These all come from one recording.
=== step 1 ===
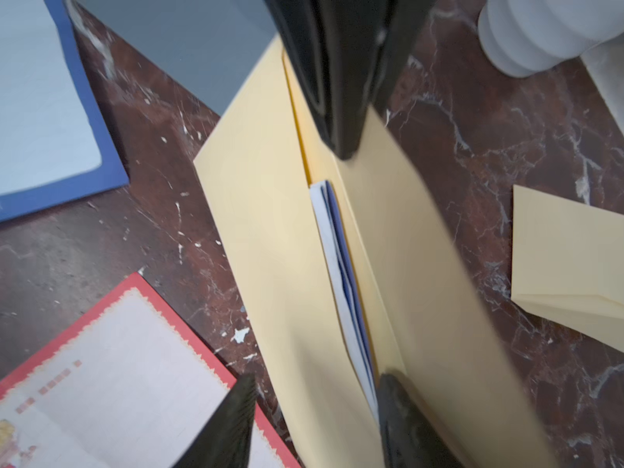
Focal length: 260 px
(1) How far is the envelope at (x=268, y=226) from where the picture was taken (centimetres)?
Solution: around 13.2 centimeters
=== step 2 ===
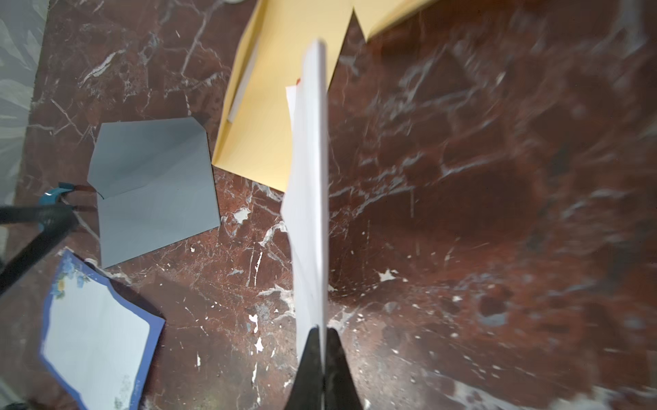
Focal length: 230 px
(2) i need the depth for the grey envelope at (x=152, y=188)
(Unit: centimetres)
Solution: around 30.1 centimeters
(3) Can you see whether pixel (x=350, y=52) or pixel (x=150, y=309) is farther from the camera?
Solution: pixel (x=150, y=309)
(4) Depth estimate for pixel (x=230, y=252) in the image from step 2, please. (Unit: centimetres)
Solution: around 25.0 centimeters
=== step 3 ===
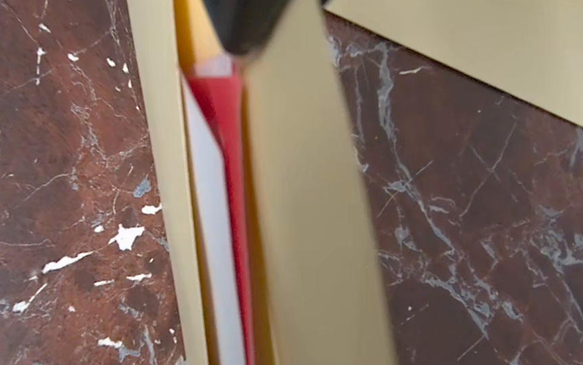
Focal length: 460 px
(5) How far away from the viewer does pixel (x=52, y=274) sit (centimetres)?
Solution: around 17.1 centimeters
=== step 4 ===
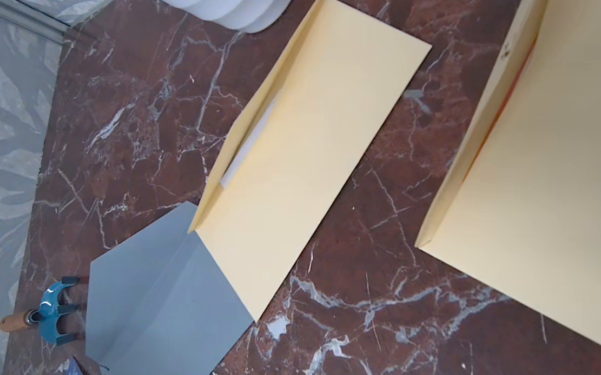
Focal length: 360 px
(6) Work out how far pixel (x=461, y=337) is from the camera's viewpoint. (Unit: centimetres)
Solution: around 18.8 centimeters
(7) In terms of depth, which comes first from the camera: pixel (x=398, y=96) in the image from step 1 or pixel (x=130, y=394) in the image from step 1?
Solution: pixel (x=130, y=394) in the image from step 1
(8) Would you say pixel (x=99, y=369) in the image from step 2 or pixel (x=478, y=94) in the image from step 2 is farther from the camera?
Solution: pixel (x=99, y=369) in the image from step 2
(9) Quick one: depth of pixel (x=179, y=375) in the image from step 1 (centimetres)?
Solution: around 18.5 centimeters
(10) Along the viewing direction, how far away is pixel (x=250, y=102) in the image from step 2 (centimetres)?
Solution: around 25.4 centimeters
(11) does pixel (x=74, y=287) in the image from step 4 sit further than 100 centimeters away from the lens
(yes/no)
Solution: no
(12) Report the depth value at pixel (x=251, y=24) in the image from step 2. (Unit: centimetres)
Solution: around 25.1 centimeters
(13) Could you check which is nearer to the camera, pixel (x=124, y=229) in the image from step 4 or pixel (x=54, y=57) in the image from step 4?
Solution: pixel (x=124, y=229) in the image from step 4
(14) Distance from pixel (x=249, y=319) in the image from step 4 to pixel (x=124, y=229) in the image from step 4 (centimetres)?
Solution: around 22.1 centimeters
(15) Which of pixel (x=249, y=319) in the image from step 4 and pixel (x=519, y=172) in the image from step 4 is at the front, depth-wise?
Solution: pixel (x=519, y=172) in the image from step 4
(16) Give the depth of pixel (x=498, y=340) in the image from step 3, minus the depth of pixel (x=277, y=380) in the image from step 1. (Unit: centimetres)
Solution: 9.0 centimeters
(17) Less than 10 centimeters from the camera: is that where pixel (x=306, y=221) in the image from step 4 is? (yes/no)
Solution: no
